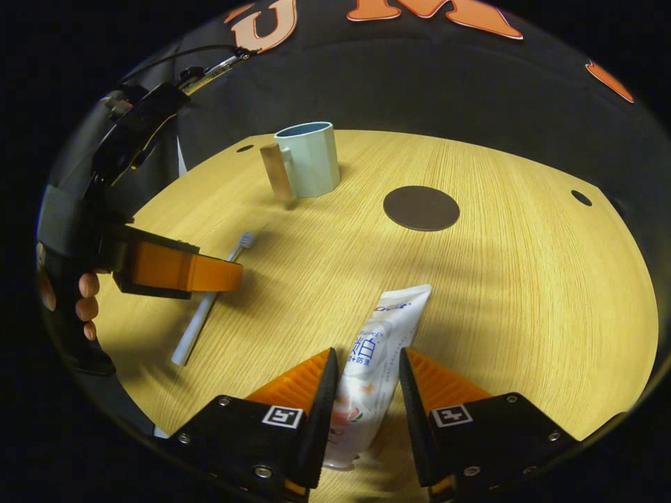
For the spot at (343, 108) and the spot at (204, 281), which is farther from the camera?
That's the spot at (343, 108).
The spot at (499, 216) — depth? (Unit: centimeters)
Its depth is about 21.0 cm.
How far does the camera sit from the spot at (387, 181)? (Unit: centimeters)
Maybe 28.4 cm.
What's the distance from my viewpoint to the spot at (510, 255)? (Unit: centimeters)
About 17.2 cm.
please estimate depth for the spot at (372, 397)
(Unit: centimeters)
Roughly 10.5 cm.
